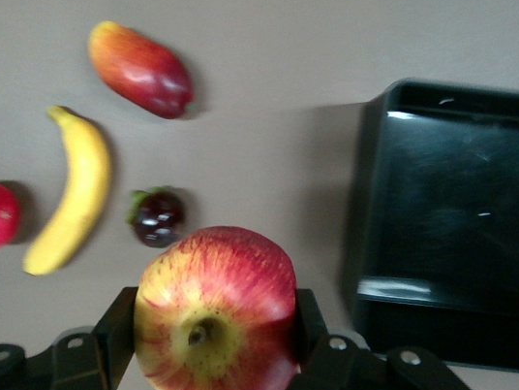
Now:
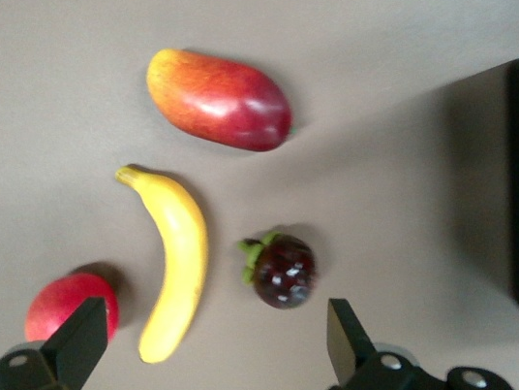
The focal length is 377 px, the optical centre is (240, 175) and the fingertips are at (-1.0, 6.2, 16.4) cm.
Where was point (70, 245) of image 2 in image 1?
out of view
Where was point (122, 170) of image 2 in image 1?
[54, 108]
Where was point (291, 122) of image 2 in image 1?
[191, 101]
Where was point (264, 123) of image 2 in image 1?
[170, 96]
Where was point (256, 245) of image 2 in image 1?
[142, 193]
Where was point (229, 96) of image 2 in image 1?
[147, 67]
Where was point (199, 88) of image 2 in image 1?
[125, 55]
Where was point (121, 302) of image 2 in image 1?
[23, 219]
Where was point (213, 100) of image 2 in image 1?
[134, 66]
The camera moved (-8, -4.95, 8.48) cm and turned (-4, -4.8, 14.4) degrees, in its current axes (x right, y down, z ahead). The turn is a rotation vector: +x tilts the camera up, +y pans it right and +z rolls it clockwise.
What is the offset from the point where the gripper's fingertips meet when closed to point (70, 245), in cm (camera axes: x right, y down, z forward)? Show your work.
Match in image 1: out of view, so can't triangulate
Estimated depth ≈ 36.9 cm
Right of the camera ≈ -16.8 cm
Down from the camera ≈ 6.9 cm
Offset = (right, down, depth) - fingertips = (-16.8, 6.9, 36.9) - (-1.0, 6.2, 16.4) = (-15.8, 0.7, 20.5) cm
Between the fingers? no
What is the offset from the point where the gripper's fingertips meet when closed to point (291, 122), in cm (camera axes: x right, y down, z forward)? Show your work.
Match in image 1: (191, 101)
Lens distortion: small
Without the rotation = (191, 101) rotated by (4, 4.8, -14.4) degrees = (202, 85)
Parallax in x = 202 - 291 = -89 px
Pixels from centre = 202 - 240 = -38 px
Depth = (focal length · move right - pixels from centre · move ahead) / parallax = (377 · (-8) - (-38) · 8.48) / (-89) = (-3016 - (-322.24)) / (-89) = -2693.76 / (-89) = 30.3 cm
Right of the camera = (x - centre x) · depth / focal length = (291 - 240) · 30.3 / 377 = 4.1 cm
Down from the camera = (y - centre y) · depth / focal length = (122 - 175) · 30.3 / 377 = -4.3 cm
Offset = (right, down, depth) - fingertips = (4.1, -4.3, 30.3) - (-1.0, 6.2, 16.4) = (5.1, -10.5, 13.9) cm
Between the fingers? no
